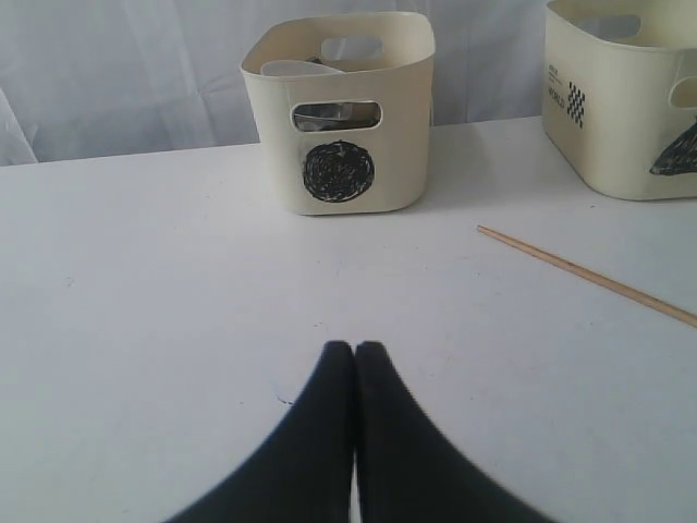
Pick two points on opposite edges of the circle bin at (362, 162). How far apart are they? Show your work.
Physical span ≈ 15.6 cm
Edges: (255, 118), (430, 109)
Span in the image = √((430 - 255)² + (118 - 109)²) = 175 px
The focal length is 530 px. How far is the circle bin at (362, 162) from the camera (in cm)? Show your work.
Distance from the camera = focal length × physical span / span in the image = 530 × 15.6 / 175 = 47.2 cm
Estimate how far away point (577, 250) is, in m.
0.447
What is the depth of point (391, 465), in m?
0.071
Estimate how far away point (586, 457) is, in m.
0.284
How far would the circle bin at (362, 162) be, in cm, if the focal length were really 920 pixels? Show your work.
Distance from the camera = focal length × physical span / span in the image = 920 × 15.6 / 175 = 82.0 cm
